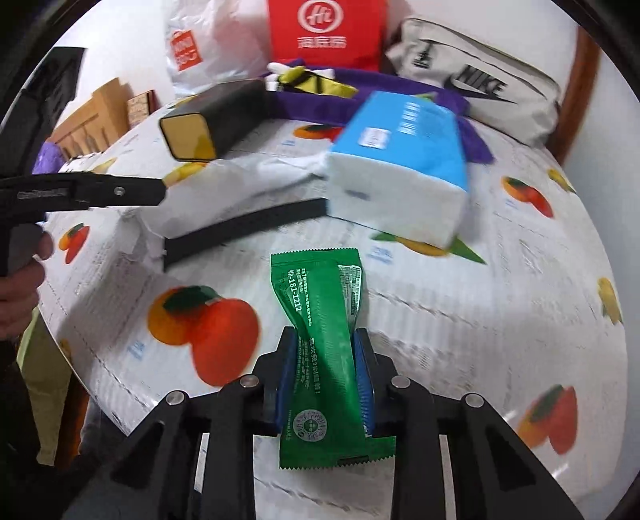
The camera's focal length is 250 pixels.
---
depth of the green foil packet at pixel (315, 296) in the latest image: 12.2cm.
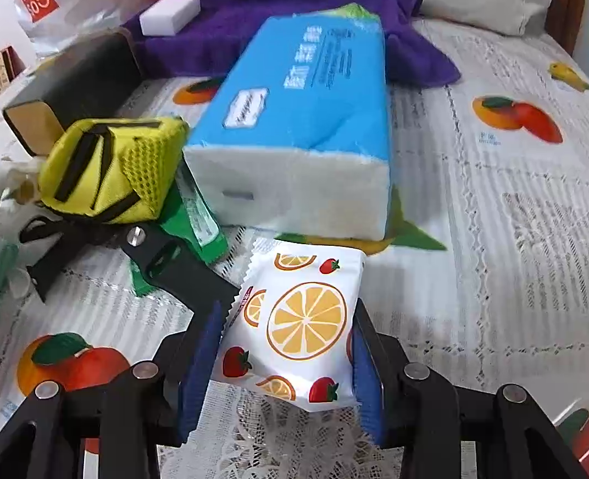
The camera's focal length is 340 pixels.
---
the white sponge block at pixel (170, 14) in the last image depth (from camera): 32.3cm.
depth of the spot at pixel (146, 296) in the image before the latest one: 14.1cm.
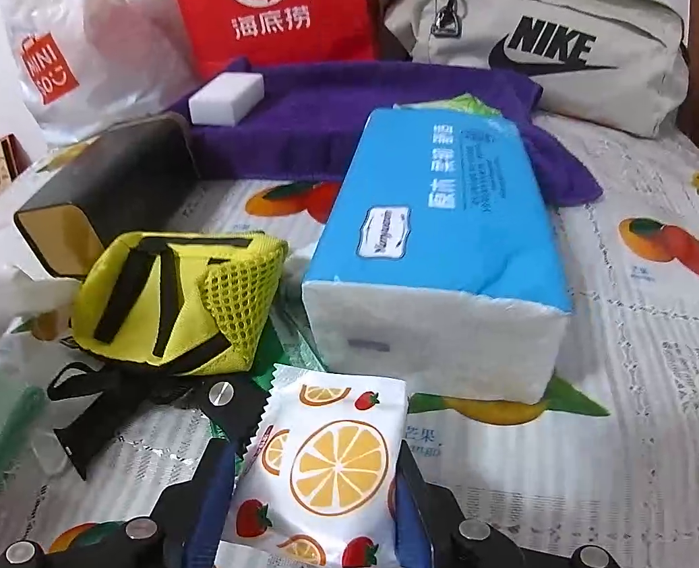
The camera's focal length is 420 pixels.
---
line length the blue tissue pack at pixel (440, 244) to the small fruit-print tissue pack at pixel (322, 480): 8.1cm.
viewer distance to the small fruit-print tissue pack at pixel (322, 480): 9.6cm.
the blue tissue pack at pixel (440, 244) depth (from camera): 13.3cm.
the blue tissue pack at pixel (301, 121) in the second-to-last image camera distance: 13.2cm.
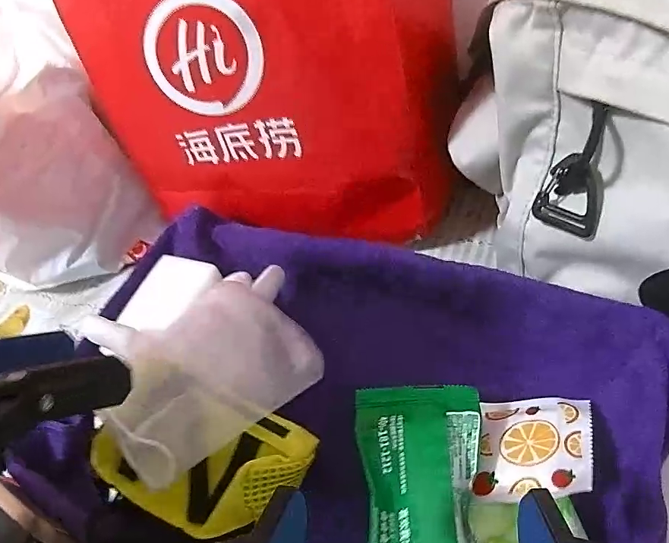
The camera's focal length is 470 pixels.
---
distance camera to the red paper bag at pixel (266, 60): 23.8cm.
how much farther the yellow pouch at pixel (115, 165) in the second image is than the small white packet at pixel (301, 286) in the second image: 4.2cm.
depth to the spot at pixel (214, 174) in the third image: 30.3cm.
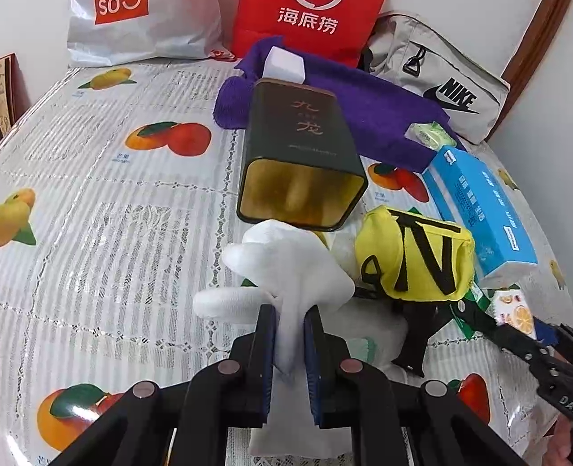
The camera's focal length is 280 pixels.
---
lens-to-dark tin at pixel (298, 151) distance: 16.2cm.
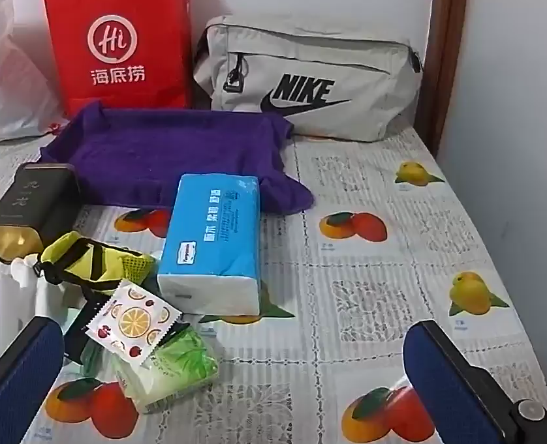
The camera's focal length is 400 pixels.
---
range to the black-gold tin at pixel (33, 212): 37.2cm.
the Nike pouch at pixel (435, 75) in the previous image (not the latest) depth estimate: 38.9cm.
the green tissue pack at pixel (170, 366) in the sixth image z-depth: 29.8cm.
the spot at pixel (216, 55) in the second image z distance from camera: 25.5cm.
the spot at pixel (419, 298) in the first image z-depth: 14.1cm.
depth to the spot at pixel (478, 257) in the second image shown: 15.2cm.
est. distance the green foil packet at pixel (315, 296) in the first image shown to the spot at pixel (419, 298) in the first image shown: 6.4cm.
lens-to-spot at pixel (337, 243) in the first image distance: 16.3cm.
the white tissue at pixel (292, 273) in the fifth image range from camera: 12.7cm.
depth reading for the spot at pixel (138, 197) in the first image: 12.0cm.
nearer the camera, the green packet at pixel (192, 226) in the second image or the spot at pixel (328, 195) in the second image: The spot at pixel (328, 195) in the second image.
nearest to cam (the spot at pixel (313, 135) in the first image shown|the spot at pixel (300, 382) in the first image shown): The spot at pixel (300, 382) in the first image shown.
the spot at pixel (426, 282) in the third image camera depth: 12.3cm.
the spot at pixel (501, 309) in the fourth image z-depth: 23.1cm.
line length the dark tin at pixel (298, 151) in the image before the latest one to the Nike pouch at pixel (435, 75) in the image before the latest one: 42.2cm.
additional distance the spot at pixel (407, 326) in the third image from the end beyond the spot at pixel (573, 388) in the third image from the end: 5.9cm.
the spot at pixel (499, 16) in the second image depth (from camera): 30.4cm.
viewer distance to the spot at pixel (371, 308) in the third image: 13.3cm.
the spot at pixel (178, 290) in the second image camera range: 15.3cm.
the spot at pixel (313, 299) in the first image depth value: 12.2cm.
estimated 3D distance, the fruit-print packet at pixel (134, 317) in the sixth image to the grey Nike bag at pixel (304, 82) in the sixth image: 43.9cm.
